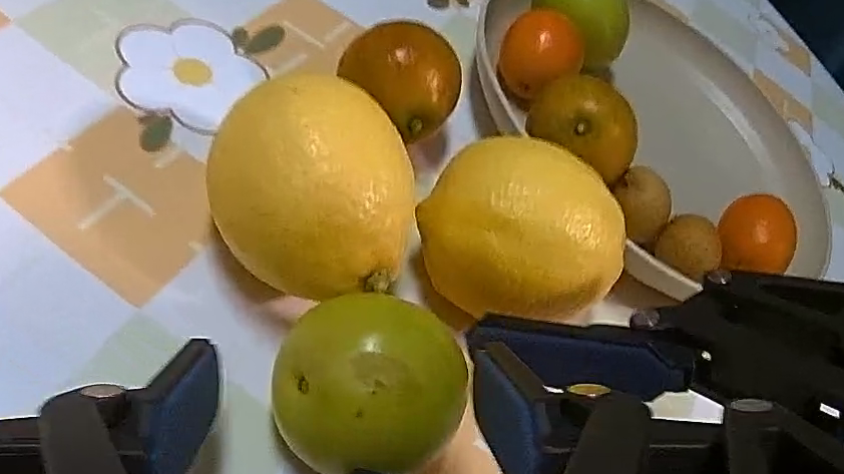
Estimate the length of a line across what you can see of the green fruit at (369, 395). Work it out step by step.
Physical size ~ 3.9 cm
Edges: (369, 294), (369, 468)
Apparent size = 468 - 294 = 174 px
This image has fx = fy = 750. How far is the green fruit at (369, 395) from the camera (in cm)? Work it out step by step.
Depth = focal length * physical size / apparent size = 750 * 3.9 / 174 = 16.8 cm
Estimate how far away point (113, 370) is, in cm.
18.1
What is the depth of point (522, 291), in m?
0.204
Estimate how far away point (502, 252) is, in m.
0.201
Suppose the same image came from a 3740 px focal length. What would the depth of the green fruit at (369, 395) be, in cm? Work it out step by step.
Depth = focal length * physical size / apparent size = 3740 * 3.9 / 174 = 83.8 cm
